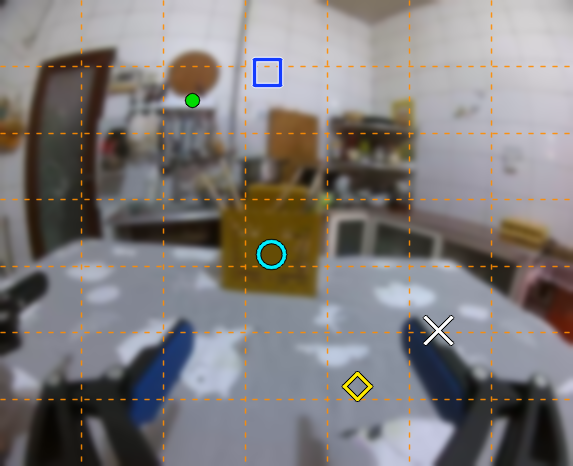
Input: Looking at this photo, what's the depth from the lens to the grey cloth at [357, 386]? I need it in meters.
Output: 0.197 metres
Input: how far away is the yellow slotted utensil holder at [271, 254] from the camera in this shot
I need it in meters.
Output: 0.382 metres
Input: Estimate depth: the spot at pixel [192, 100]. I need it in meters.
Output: 1.432 metres
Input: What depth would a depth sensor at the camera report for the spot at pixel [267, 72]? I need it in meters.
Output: 1.657 metres
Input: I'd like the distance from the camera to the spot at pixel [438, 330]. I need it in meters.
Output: 0.275 metres
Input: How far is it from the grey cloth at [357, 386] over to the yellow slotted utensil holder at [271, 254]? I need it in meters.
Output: 0.233 metres
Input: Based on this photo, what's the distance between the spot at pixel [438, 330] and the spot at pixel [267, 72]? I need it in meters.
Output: 1.970 metres
